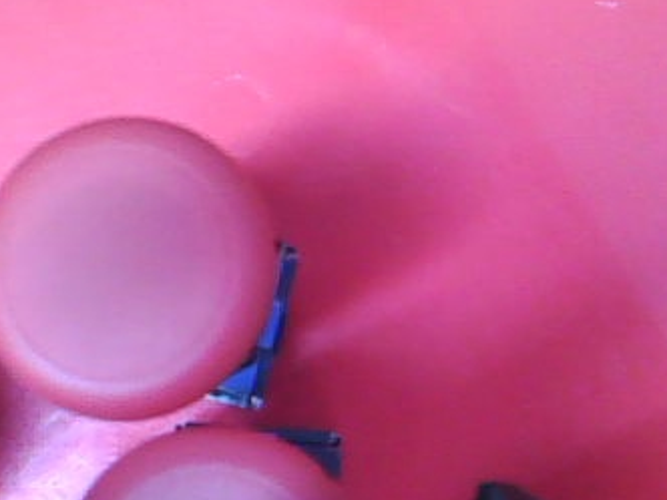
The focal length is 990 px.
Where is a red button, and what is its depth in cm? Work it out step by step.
Position in the image: (125, 245)
Endpoints: (125, 119), (125, 416)
Span in the image = 416 - 119 = 297 px
Actual span ~ 3.7 cm
Depth = focal length * actual span / span in the image = 990 * 3.7 / 297 = 12.3 cm
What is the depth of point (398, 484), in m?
0.188
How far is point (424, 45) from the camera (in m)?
0.196
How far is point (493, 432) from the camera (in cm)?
18.7
